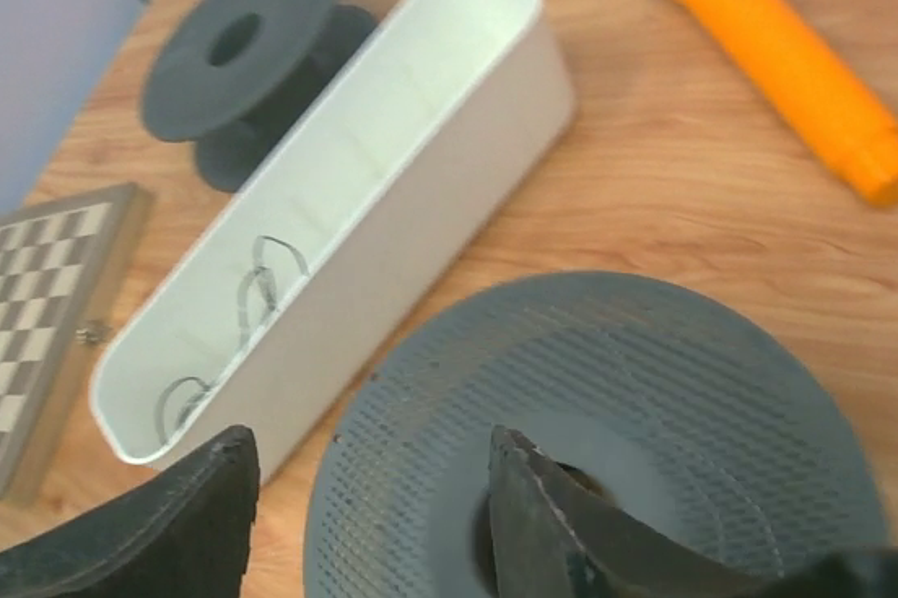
(1) Which should be considered closer to the gripper's fingertips, the black spool at (656, 413) or the long white tray at (443, 129)?
Solution: the black spool
(2) From the orange marker-like stick at (793, 70) to the black spool at (656, 413): what is the 3D move in camera-relative left/right, up/down and forward/back?
Solution: left by 0.100 metres, down by 0.154 metres and back by 0.093 metres
